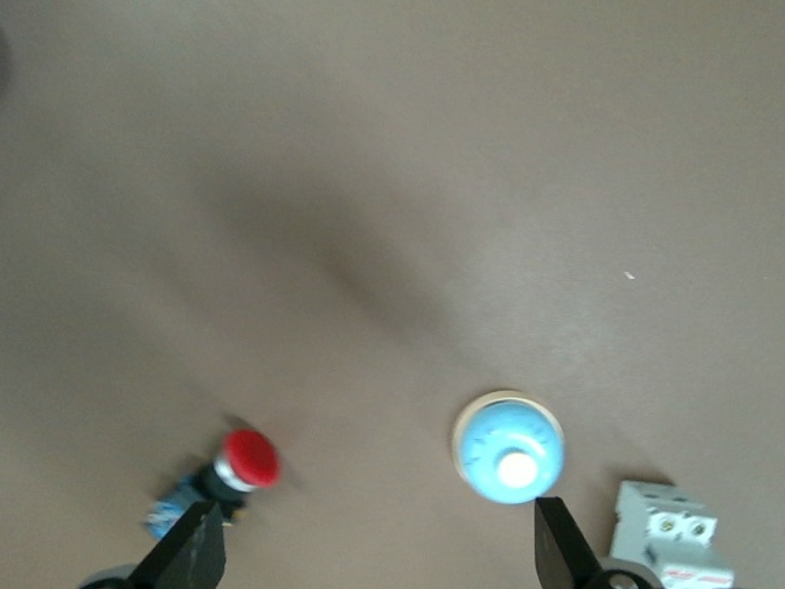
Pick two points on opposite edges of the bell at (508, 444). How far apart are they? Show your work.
Actual size ≈ 5.9 cm
Edge pixels: (484, 498), (529, 401)
Apparent size = √((529 - 484)² + (498 - 401)²) = 107 px
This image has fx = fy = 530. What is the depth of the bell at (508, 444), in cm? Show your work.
Distance from the camera = focal length × actual size / apparent size = 530 × 5.9 / 107 = 29.2 cm
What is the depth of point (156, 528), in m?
0.302
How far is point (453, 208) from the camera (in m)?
0.300
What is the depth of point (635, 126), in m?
0.291
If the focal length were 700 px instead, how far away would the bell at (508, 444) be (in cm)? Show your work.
Distance from the camera = focal length × actual size / apparent size = 700 × 5.9 / 107 = 38.6 cm
